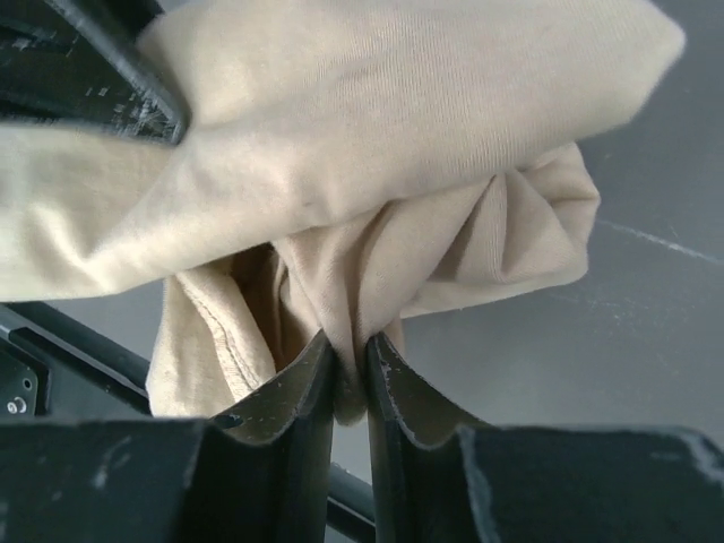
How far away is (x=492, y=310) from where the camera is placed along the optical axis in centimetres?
21.5

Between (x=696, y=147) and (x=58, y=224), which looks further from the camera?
(x=696, y=147)

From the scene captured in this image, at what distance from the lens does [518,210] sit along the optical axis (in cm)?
14.9

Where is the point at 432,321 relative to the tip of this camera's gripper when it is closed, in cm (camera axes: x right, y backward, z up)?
(4.0, -7.7, -0.4)

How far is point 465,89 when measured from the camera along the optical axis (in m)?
0.105

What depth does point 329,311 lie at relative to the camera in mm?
125

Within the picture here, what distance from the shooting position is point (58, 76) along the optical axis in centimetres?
11.3

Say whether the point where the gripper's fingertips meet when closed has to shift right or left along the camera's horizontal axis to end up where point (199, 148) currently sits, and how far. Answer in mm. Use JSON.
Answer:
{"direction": "left", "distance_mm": 42}

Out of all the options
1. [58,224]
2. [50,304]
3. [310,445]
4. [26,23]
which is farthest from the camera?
[50,304]

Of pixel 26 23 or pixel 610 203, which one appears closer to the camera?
pixel 26 23

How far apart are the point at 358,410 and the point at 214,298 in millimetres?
56

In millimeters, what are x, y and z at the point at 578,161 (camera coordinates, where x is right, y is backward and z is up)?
(87, -176, 46)

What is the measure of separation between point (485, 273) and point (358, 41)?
82 mm

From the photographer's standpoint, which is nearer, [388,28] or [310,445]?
[310,445]

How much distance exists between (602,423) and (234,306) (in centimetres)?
17.8

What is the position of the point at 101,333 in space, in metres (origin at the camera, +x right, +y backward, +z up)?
(-0.187, -0.315, -0.041)

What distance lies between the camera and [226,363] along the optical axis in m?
0.140

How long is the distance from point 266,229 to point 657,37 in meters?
0.104

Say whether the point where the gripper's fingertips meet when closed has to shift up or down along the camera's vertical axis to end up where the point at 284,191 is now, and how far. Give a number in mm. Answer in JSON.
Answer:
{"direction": "up", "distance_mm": 41}

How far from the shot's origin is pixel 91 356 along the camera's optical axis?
1.079ft

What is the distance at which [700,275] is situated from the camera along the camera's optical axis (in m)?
0.183

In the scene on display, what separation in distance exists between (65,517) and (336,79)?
0.346 feet

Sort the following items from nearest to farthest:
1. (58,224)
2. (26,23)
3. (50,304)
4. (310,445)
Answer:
(310,445) < (26,23) < (58,224) < (50,304)

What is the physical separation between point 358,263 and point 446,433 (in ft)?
0.229

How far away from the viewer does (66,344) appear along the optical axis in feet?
1.103

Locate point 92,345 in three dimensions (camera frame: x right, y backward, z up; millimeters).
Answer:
(-199, -325, -52)

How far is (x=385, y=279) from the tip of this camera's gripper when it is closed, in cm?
3.0
